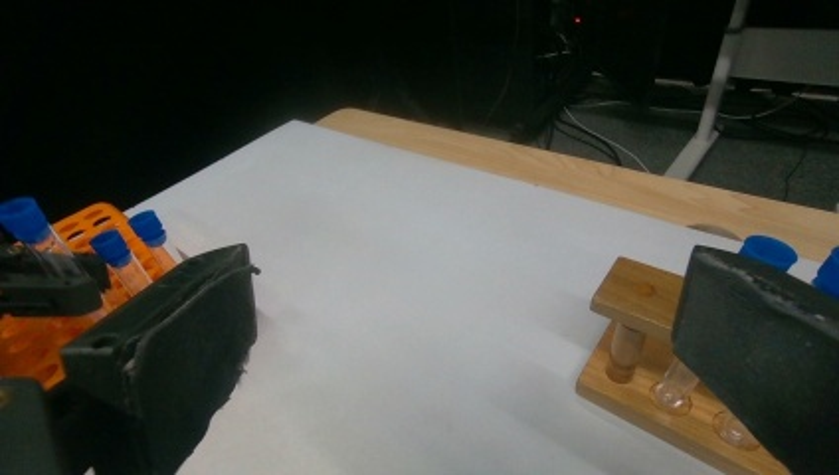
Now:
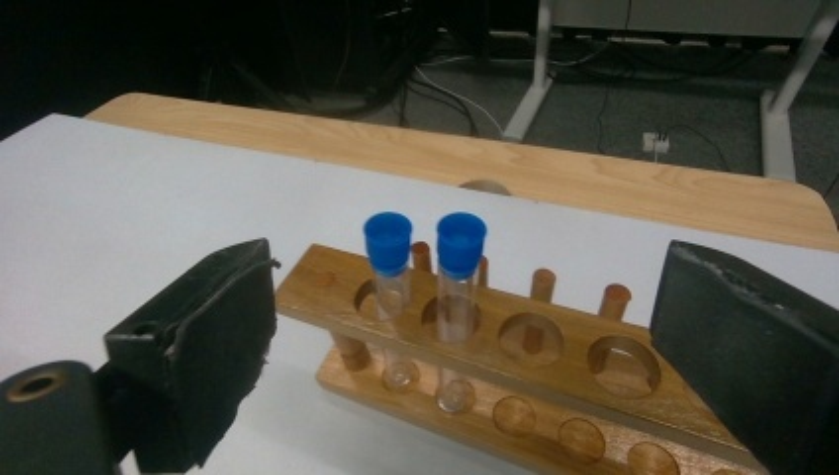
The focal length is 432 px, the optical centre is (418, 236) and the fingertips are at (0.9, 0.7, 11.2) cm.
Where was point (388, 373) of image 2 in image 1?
[656, 391]
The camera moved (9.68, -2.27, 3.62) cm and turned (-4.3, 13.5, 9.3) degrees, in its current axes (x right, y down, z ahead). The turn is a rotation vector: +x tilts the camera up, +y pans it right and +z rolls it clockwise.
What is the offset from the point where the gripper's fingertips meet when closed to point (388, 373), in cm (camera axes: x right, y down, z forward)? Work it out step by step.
Same point in image 1: (656, 391)
Lens distortion: small
Without the rotation = (656, 391) rotated by (4.3, -13.5, -9.3) degrees = (550, 315)
Shift in x = 550 − 388 = 162 px
Pixels from centre = 550 − 418 = 132 px
Depth = (focal length × move right − pixels from centre × move ahead) ÷ shift = (432 × 9.68 − 132 × 3.62) ÷ 162 = (4181.76 − 477.84) ÷ 162 = 3703.92 ÷ 162 = 22.9 cm
Right of the camera = (x − centre x) × depth ÷ focal length = (388 − 418) × 22.9 ÷ 432 = -1.6 cm
Down from the camera = (y − centre y) × depth ÷ focal length = (373 − 236) × 22.9 ÷ 432 = 7.3 cm
From the fingertips = (right, down, depth) − fingertips = (-1.6, 7.3, 22.9) − (0.9, 0.7, 11.2) = (-2.5, 6.6, 11.7) cm
Between the fingers? no
